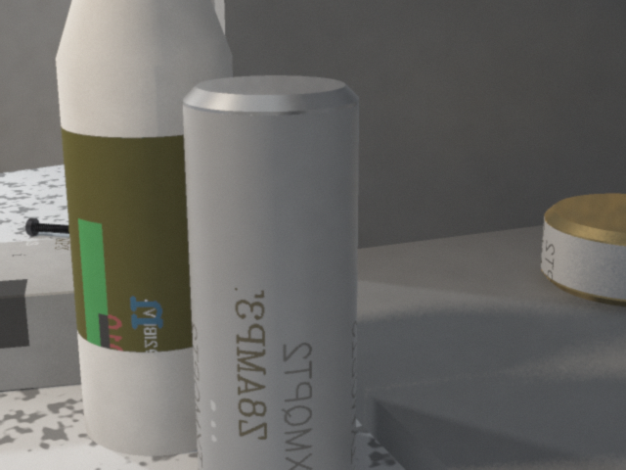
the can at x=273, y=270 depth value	27.5 cm
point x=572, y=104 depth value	55.6 cm
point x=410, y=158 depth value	52.4 cm
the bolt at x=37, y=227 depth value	60.5 cm
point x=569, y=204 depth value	47.9 cm
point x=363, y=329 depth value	41.3 cm
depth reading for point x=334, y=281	28.4 cm
